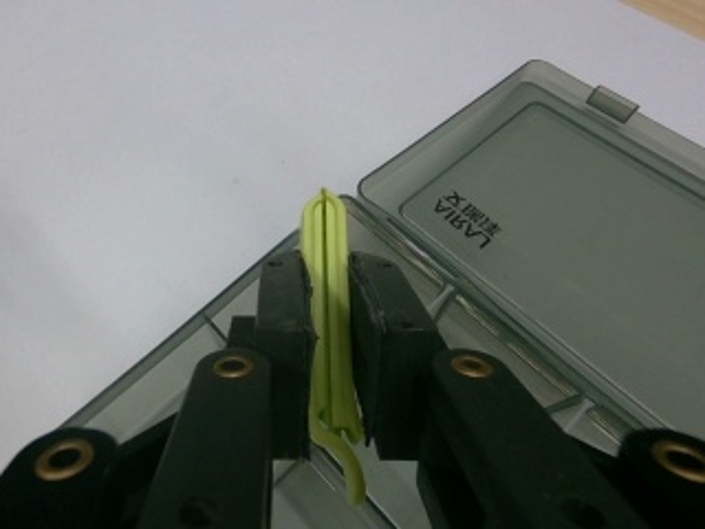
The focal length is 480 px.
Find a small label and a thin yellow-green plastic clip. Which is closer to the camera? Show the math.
Small label: pixel (459, 212), depth ≈ 19.5 cm
Thin yellow-green plastic clip: pixel (335, 428), depth ≈ 8.4 cm
Comparison: 8.4 < 19.5
Closer: thin yellow-green plastic clip
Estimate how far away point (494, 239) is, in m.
0.191
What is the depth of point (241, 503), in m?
0.047
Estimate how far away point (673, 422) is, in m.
0.161
